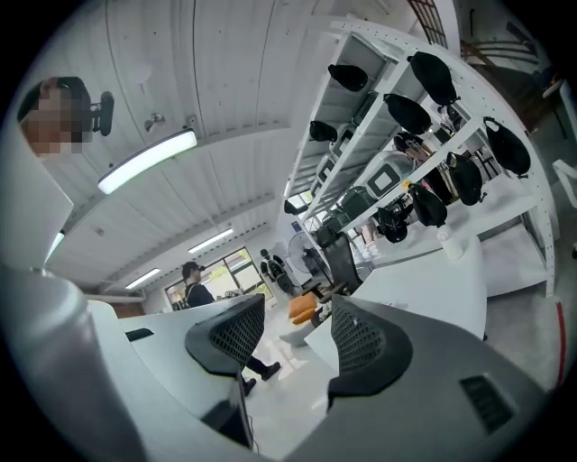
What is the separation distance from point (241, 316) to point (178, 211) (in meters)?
3.025

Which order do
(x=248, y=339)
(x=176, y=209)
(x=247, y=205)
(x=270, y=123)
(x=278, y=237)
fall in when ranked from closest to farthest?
(x=248, y=339)
(x=270, y=123)
(x=176, y=209)
(x=247, y=205)
(x=278, y=237)

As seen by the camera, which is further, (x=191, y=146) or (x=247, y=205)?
(x=247, y=205)

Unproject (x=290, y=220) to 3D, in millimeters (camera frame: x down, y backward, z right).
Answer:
(-443, -5452, -121)

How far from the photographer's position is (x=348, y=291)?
1.165 metres

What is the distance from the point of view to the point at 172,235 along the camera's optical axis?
255.0 centimetres

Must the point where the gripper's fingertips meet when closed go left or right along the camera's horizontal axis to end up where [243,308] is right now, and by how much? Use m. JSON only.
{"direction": "left", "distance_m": 0.024}

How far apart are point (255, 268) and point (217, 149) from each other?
3.769 m

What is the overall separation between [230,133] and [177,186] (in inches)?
46.35

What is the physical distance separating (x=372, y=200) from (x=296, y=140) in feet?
5.652

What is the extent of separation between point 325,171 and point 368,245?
1.078 metres

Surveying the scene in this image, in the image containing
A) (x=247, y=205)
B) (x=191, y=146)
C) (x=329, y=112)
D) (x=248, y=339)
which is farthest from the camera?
(x=247, y=205)

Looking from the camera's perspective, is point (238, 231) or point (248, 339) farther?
point (238, 231)

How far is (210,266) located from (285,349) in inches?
144.92

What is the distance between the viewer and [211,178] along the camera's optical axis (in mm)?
2036

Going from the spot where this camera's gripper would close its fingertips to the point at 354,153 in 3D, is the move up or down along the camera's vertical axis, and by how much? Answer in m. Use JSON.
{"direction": "up", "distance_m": 0.665}

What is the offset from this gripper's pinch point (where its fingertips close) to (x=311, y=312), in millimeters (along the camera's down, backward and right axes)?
(1097, -1664, 258)

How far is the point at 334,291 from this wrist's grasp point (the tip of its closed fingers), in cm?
87.6

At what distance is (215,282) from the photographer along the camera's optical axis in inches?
157.83

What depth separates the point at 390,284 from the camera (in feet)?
1.836

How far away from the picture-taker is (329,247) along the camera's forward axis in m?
1.396

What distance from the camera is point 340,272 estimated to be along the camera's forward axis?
125.4 centimetres

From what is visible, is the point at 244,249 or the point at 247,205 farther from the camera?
the point at 244,249

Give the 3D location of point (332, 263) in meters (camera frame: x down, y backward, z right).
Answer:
(0.329, -1.387, 0.403)

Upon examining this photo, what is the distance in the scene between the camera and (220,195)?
8.268 ft

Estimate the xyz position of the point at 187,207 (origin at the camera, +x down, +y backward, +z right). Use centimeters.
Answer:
(-46.8, -219.8, -203.0)

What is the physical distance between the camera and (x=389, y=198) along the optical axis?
743 mm
